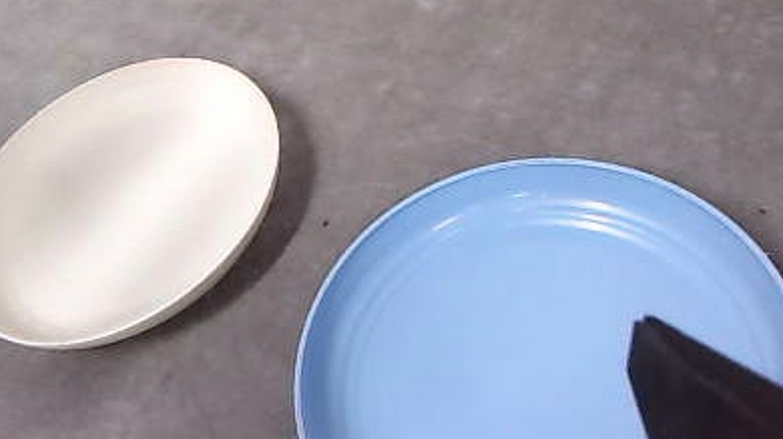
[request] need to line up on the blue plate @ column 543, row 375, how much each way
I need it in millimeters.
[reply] right 102 millimeters, then down 160 millimeters
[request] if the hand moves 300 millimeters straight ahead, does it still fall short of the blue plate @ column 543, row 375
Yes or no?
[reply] no
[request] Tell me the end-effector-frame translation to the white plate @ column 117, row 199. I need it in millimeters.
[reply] left 107 millimeters, then down 160 millimeters, then forward 383 millimeters
